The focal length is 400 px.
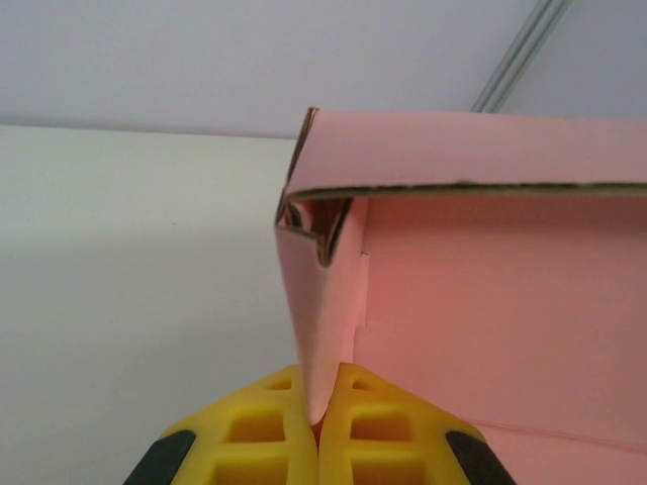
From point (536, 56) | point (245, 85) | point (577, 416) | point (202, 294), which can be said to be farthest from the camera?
point (536, 56)

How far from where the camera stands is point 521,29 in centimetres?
66.5

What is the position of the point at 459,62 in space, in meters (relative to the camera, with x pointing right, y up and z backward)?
(0.235, 0.304, -0.663)

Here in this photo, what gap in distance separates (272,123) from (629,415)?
54.2 cm

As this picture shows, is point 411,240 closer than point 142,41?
Yes

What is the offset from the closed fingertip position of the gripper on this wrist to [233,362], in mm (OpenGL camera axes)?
(-72, -62, -225)

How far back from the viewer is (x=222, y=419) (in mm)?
67

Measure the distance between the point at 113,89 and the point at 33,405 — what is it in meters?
0.359

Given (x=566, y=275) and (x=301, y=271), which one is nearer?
(x=301, y=271)

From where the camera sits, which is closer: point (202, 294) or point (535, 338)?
point (535, 338)

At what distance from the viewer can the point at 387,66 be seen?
23.85 inches

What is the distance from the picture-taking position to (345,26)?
52.6 cm

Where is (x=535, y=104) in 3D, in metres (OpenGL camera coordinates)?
(0.377, 0.242, -0.688)

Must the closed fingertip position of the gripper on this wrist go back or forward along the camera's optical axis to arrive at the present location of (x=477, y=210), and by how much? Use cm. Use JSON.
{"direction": "forward", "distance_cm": 3.9}

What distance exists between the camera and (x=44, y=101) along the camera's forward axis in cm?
44.1

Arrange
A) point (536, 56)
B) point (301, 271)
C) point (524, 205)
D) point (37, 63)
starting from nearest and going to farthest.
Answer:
point (301, 271) < point (524, 205) < point (37, 63) < point (536, 56)

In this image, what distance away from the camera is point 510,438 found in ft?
0.537

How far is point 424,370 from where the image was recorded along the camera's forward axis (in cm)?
15.8

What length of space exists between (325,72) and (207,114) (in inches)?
6.97

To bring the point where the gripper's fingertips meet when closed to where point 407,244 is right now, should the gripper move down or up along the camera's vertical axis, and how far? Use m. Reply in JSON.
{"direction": "up", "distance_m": 0.034}

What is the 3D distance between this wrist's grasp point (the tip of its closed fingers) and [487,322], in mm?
83

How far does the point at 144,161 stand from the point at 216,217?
0.117 meters

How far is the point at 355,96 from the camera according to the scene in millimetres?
625

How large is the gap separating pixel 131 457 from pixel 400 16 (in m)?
0.591

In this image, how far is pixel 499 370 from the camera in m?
0.157

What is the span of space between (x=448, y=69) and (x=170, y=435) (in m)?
0.723

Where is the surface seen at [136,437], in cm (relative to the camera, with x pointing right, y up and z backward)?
(-12.0, -12.7, -25.7)
